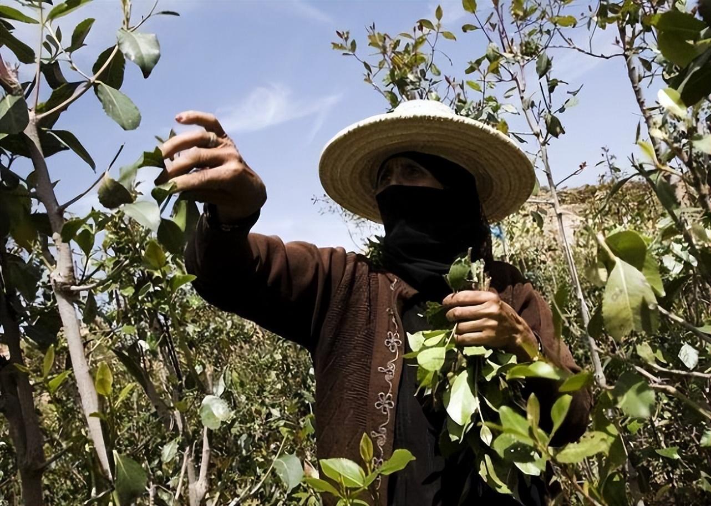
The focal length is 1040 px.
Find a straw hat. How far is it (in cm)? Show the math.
Position in the image: (429, 138)
Endpoints: (320, 153), (529, 161)
Apparent span = √((529 - 320)² + (161 - 153)²) = 209 px
Physical span ≈ 41.0 cm
Depth = focal length · physical span / apparent span = 1040 · 41.0 / 209 = 204.0 cm
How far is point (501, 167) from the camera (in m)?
2.079
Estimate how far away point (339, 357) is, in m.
1.801
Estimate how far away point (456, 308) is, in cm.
148.4
